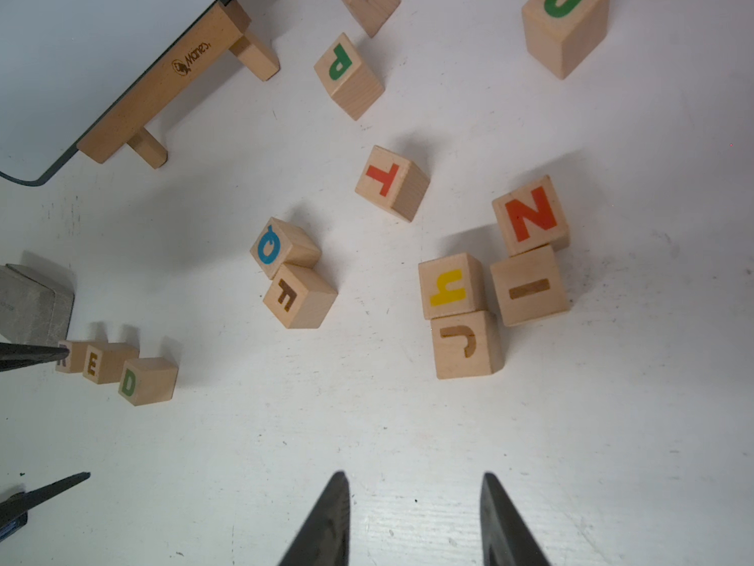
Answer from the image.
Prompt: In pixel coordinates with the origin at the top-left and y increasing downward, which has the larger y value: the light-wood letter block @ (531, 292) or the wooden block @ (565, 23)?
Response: the light-wood letter block

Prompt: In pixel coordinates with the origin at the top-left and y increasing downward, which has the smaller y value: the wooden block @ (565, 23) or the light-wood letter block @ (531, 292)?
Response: the wooden block

